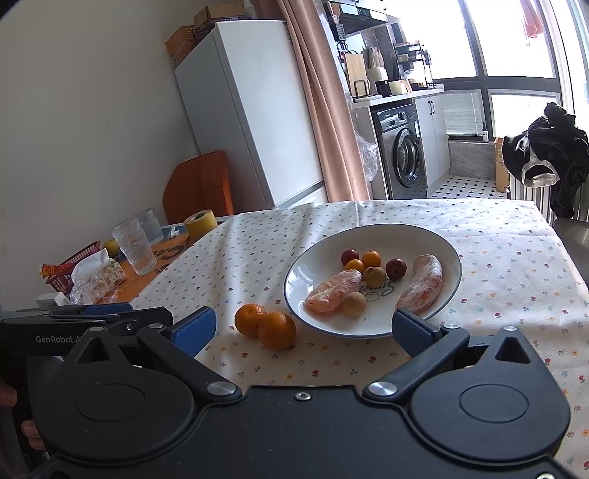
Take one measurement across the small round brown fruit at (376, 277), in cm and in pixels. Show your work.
Real span: about 2.8 cm
Edges: (362, 277), (385, 277)
Apparent span = 385 - 362 = 23 px
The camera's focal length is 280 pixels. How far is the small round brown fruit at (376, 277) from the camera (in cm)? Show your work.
Distance from the camera = focal length * real span / apparent span = 280 * 2.8 / 23 = 34.1 cm
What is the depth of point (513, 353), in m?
0.065
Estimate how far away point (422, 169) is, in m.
2.011
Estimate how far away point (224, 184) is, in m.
1.169
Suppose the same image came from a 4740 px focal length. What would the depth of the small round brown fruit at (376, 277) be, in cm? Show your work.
Distance from the camera = focal length * real span / apparent span = 4740 * 2.8 / 23 = 577.0 cm
